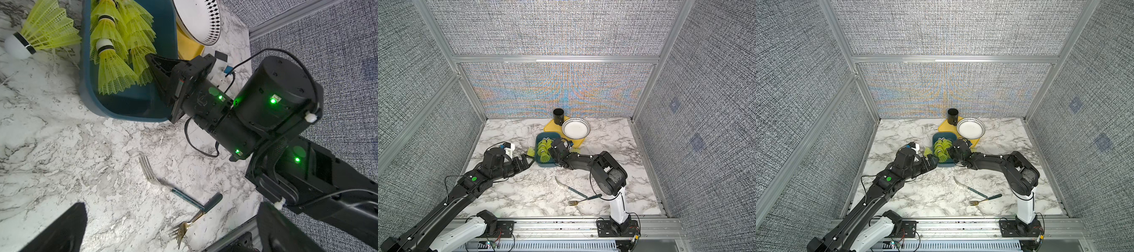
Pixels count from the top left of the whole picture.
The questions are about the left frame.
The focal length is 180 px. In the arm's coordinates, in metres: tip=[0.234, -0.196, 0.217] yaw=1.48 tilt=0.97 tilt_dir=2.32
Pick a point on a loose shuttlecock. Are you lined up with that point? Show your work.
Loose shuttlecock: pixel (42, 26)
Spot straight below the gripper: (62, 172)
Gap right in the picture ~ -0.047 m
Gap up in the picture ~ 0.165 m
Picture right, in the arm's axes = (cos(yaw), sin(yaw)) = (cos(1.48), sin(1.48)) = (0.091, 0.996)
Picture up, in the arm's axes = (-sin(yaw), cos(yaw)) = (-0.996, 0.091)
Move = gap right * picture right + gap up * picture up = -0.047 * (0.091, 0.996) + 0.165 * (-0.996, 0.091) = (-0.169, -0.032) m
New position = tip + move = (0.234, -0.196) + (-0.169, -0.032) = (0.065, -0.228) m
Distance to move = sqrt((-0.169)**2 + (-0.032)**2) = 0.172 m
Lined up (within 0.02 m)? 0.172 >= 0.02, so no
